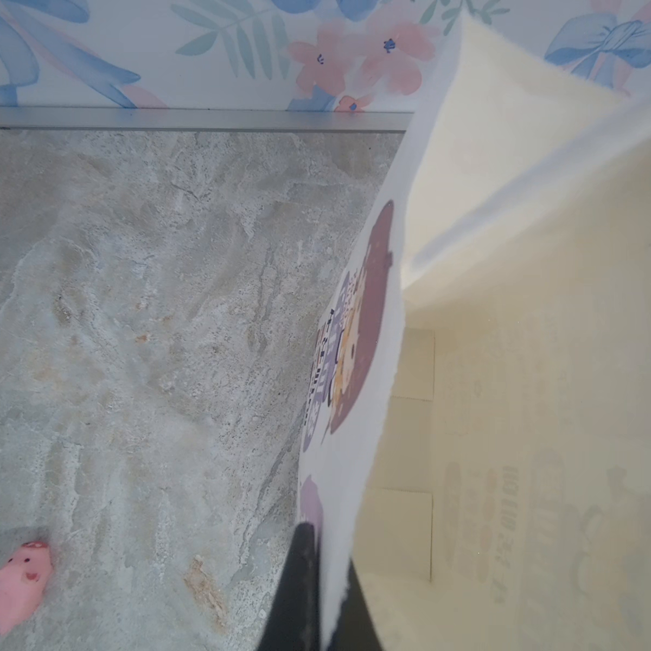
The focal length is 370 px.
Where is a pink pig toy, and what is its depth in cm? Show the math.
Pixel: (23, 577)
Opposite edges: (3, 566), (38, 605)
Size in the image = sqrt((38 - 3)**2 + (605 - 566)**2) = 52 px
Physical size ~ 3.7 cm
Depth = focal length * physical size / size in the image = 370 * 3.7 / 52 = 26.3 cm
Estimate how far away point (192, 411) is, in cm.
31.5
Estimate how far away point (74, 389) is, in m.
0.31
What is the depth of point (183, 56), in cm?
33.9
